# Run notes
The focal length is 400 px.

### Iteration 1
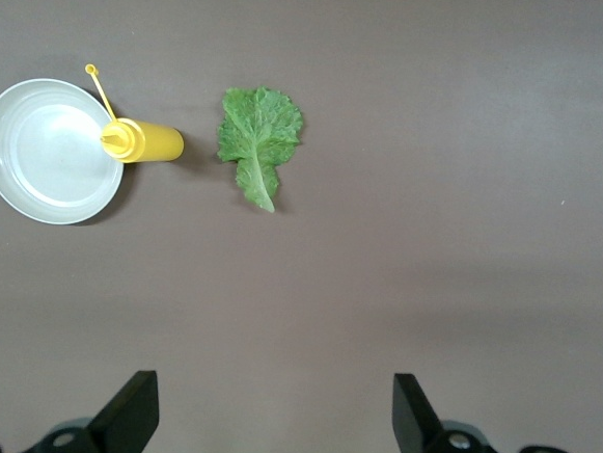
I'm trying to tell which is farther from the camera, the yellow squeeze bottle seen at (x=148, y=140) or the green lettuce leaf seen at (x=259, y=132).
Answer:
The green lettuce leaf

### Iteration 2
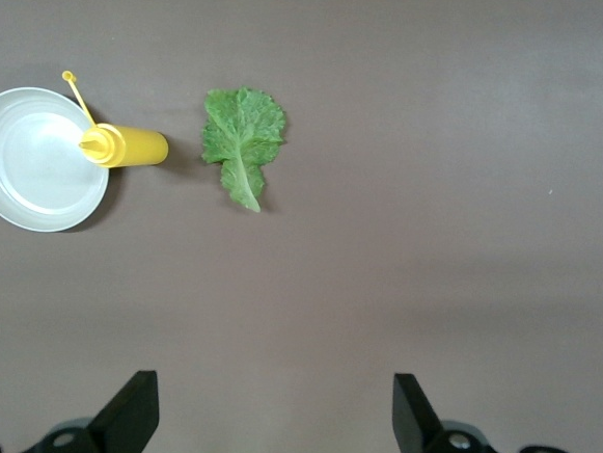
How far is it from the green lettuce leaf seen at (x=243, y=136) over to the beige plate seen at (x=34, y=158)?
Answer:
12.1 inches

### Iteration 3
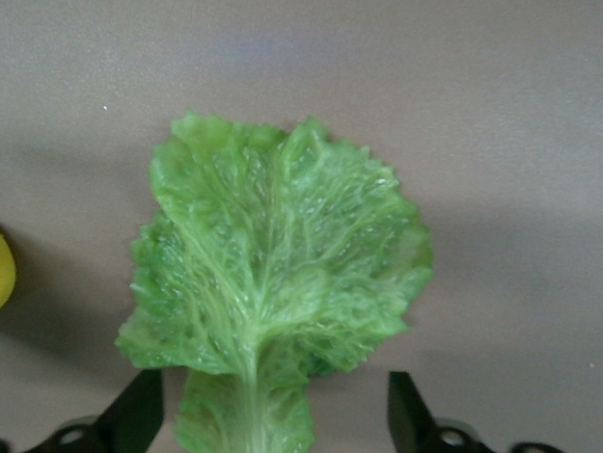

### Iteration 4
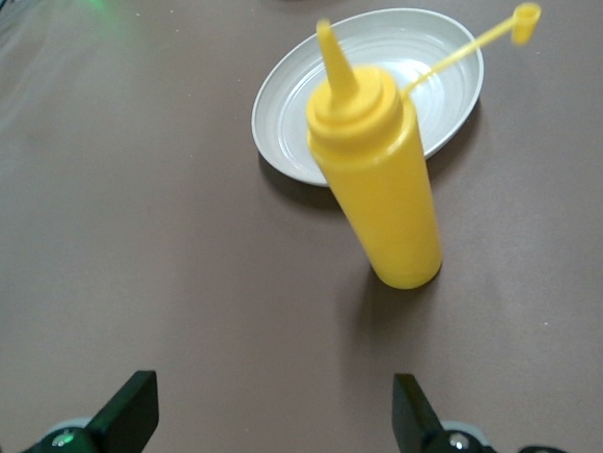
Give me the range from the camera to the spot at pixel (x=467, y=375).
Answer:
9.1 inches
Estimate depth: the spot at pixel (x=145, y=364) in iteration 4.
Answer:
12.4 inches
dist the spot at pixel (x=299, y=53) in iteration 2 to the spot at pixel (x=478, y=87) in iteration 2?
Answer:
9.9 inches
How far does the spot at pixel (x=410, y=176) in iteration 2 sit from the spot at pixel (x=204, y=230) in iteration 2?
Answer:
12.1 inches
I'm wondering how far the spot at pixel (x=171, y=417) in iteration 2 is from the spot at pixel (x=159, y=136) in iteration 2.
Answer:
17.5 inches
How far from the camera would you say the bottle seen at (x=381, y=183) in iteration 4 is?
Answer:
6.7 inches
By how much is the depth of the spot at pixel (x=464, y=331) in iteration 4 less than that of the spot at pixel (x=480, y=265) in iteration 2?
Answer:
13.6 inches
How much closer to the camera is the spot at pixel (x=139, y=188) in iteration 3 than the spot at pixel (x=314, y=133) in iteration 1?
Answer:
15.9 inches
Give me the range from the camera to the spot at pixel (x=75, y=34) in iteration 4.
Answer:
26.6 inches
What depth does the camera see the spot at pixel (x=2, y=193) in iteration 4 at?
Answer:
20.4 inches
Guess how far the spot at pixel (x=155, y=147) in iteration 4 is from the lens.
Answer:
17.7 inches
